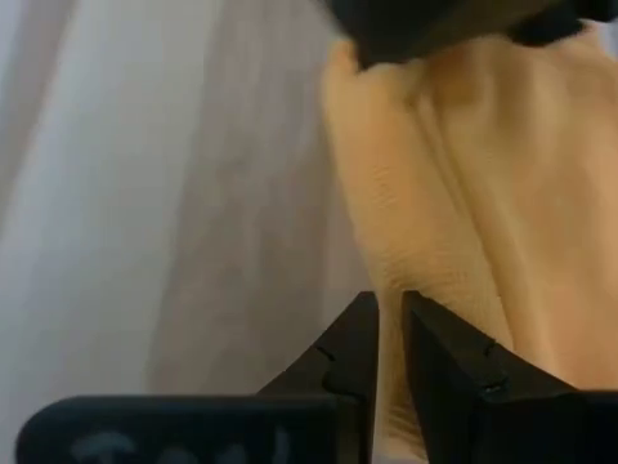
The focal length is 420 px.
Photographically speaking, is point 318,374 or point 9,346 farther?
point 9,346

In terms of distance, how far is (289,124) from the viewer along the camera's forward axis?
146mm

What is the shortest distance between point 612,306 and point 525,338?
4.3cm

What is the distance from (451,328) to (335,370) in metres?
0.027

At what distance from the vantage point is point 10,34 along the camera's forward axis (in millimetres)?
141

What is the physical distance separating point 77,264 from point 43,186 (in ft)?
0.086

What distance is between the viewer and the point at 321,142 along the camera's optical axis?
0.145 metres

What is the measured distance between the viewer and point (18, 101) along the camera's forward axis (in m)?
0.134

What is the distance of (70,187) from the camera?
12.8 cm

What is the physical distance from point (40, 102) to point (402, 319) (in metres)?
0.126

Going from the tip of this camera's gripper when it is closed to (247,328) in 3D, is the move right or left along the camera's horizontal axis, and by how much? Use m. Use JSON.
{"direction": "left", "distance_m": 0.039}

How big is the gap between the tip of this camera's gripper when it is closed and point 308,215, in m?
0.043

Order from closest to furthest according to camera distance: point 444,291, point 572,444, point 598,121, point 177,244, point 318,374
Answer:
point 572,444 → point 318,374 → point 444,291 → point 177,244 → point 598,121

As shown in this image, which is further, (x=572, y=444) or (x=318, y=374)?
(x=318, y=374)

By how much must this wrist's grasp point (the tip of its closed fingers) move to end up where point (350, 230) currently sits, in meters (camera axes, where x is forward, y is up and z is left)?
(0.030, 0.020, 0.007)

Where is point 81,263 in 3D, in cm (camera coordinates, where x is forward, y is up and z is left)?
(12.2, -0.9, 6.3)

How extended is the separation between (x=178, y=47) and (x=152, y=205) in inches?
2.33

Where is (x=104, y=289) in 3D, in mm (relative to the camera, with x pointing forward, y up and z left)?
(121, -16, 56)

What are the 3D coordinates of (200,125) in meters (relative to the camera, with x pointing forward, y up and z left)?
(0.141, 0.035, 0.035)

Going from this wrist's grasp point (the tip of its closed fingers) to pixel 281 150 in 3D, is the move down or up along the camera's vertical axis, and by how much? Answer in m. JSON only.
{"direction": "up", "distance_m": 0.047}

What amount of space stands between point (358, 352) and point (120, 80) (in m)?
0.122

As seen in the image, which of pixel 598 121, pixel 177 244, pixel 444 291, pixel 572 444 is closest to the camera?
pixel 572 444

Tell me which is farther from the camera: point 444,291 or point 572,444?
point 444,291

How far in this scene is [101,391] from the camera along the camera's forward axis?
0.372 feet

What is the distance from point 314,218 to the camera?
13.6 centimetres

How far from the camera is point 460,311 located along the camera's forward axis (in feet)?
0.346

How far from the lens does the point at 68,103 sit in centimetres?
13.6
